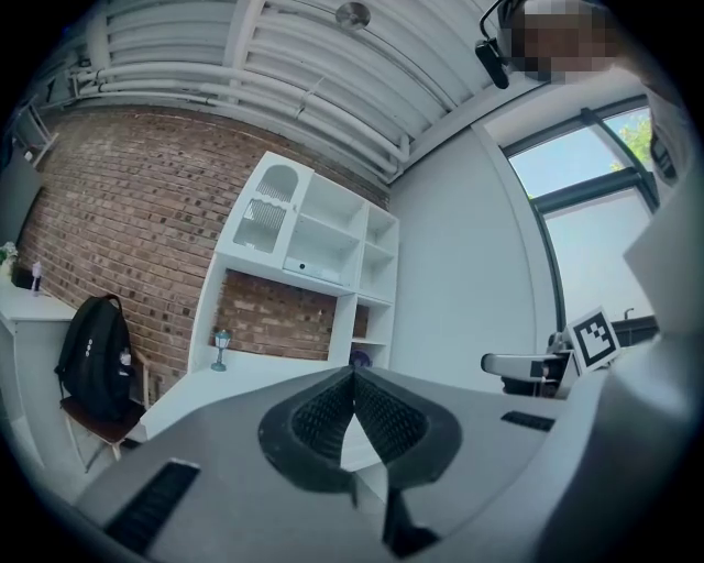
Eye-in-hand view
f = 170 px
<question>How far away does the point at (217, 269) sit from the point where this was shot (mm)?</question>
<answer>649 millimeters, roughly.</answer>
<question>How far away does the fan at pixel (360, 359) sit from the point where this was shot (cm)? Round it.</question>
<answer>89 centimeters, roughly.</answer>
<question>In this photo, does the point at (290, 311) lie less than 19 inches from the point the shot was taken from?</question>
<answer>Nope</answer>
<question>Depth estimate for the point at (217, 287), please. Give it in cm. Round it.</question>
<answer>The depth is 71 centimeters.</answer>
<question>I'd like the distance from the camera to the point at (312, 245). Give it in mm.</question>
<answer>1094 millimeters from the camera.</answer>
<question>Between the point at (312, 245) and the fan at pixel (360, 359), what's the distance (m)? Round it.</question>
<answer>Approximately 0.78 meters.</answer>
